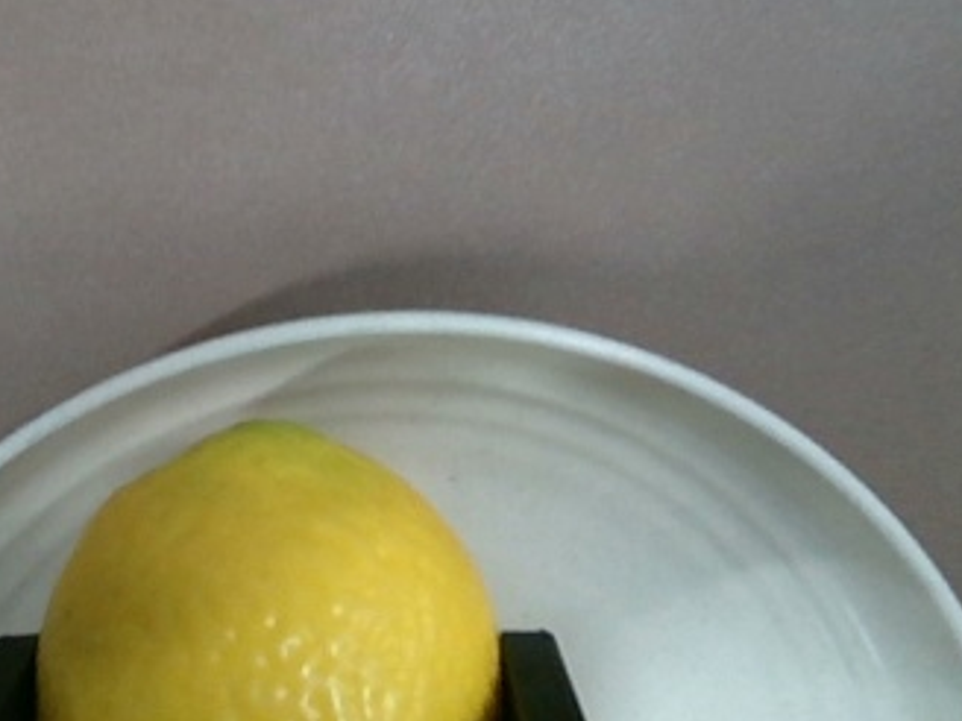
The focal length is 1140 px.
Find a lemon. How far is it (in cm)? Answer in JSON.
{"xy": [277, 681], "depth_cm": 12.4}
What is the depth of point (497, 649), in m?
0.147
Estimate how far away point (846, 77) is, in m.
0.186
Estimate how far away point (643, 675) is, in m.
0.185
